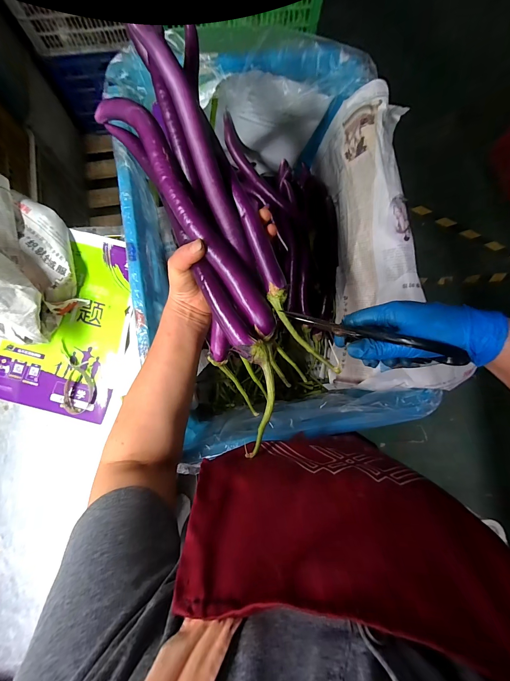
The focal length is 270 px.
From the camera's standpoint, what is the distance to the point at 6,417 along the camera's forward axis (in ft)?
1.483

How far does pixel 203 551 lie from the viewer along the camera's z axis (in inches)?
7.05

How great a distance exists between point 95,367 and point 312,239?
49.6 centimetres

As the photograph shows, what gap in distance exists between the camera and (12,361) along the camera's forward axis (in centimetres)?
46.0

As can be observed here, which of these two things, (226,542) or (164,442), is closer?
(226,542)

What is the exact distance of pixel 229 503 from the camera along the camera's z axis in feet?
0.682

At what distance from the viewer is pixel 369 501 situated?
8.37 inches

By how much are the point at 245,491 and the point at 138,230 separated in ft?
1.233

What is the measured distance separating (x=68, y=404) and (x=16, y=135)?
0.925m

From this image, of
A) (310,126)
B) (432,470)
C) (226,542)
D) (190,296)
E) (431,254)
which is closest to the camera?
(226,542)

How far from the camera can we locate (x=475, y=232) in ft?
4.612

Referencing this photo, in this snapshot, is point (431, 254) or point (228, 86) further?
point (431, 254)

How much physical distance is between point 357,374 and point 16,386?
58.2cm

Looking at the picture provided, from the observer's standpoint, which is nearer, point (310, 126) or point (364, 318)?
point (364, 318)

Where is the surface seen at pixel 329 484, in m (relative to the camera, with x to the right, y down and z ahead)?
(0.062, 0.120, 0.227)

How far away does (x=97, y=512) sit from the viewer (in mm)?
232

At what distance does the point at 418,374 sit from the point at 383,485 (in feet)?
0.669

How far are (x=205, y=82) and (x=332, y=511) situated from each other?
60.8 cm

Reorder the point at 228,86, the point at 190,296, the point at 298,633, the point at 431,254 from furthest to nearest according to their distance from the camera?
the point at 431,254, the point at 228,86, the point at 190,296, the point at 298,633

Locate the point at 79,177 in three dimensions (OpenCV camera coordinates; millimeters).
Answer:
(-756, -703, 1178)

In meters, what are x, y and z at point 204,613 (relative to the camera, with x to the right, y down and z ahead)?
(-0.028, 0.152, 0.152)

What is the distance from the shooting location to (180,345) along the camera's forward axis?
0.330 m

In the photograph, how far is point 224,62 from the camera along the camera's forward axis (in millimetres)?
432
